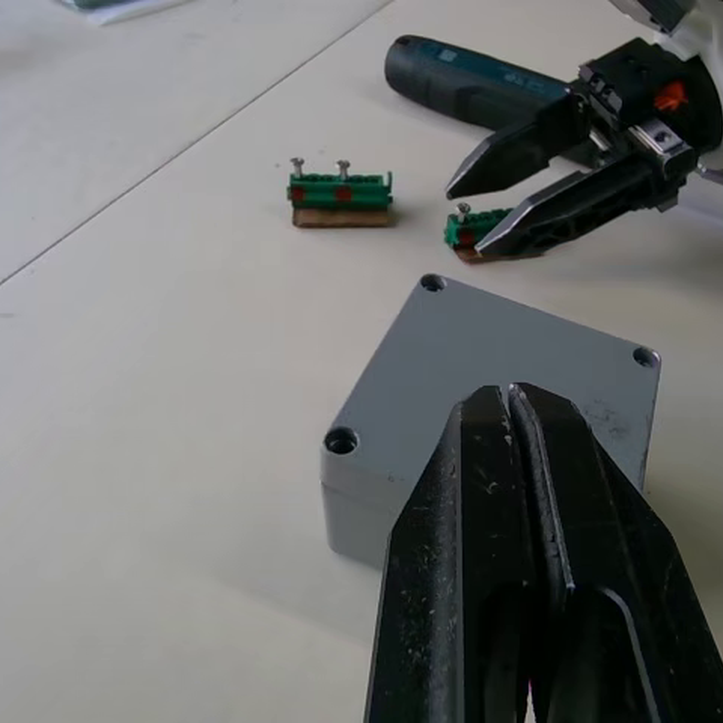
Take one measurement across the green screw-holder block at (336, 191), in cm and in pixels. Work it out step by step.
True size: about 4.7 cm
Opposite edges: (288, 192), (390, 191)
Size in pixels = sqrt((390 - 288)^2 + (192 - 191)^2) = 102 px
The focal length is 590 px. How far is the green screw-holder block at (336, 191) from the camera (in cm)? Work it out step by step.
Depth = focal length * true size / size in pixels = 590 * 4.7 / 102 = 27.2 cm
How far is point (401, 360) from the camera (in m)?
0.162
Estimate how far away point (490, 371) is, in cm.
16.2
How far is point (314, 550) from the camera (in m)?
0.179
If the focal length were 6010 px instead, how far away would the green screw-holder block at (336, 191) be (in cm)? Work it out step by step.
Depth = focal length * true size / size in pixels = 6010 * 4.7 / 102 = 276.9 cm
